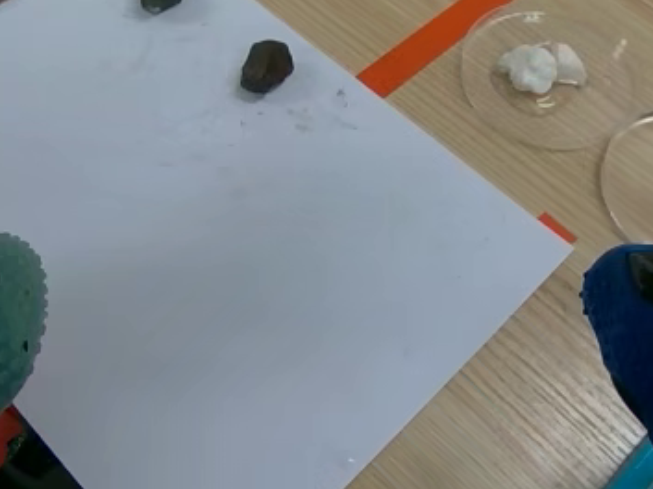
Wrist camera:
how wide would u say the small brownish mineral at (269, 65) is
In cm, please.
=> approx. 2.4 centimeters
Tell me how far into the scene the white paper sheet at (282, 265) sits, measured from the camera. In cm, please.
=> approx. 31.0 centimeters
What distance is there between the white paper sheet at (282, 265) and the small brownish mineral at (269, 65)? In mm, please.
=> approx. 100 millimeters
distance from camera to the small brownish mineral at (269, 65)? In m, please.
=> approx. 0.343 meters
